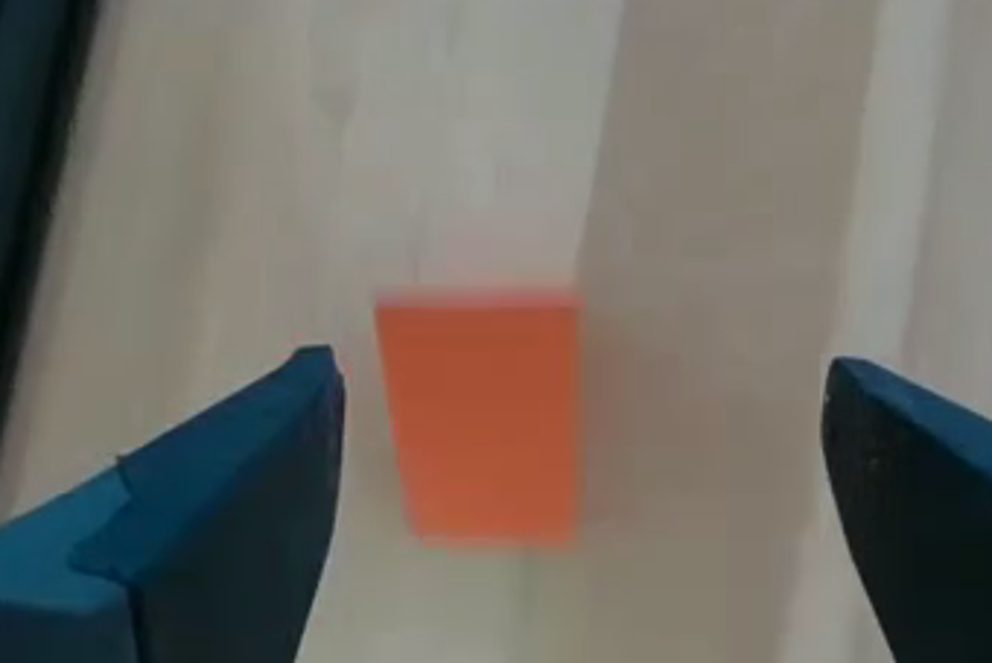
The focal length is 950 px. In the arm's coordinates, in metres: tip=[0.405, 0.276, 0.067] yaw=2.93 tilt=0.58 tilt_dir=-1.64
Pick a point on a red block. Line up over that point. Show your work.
Red block: at (479, 416)
Spot straight below the gripper: (593, 416)
Gap right in the image ≈ -0.018 m
Gap up in the image ≈ 0.000 m
Image right, in the arm's axes = (cos(yaw), sin(yaw)) = (cos(2.93), sin(2.93)) = (-0.978, 0.210)
Image up, in the arm's axes = (-sin(yaw), cos(yaw)) = (-0.210, -0.978)
Move = gap right * image right + gap up * image up = -0.018 * (-0.978, 0.210) + 0.000 * (-0.210, -0.978) = (0.018, -0.004) m
Target = tip + move = (0.405, 0.276) + (0.018, -0.004) = (0.423, 0.272) m
Distance to move = sqrt(0.018^2 + (-0.004)^2) = 0.018 m
Lined up before moving (within 0.02 m)? 0.018 < 0.02, so yes
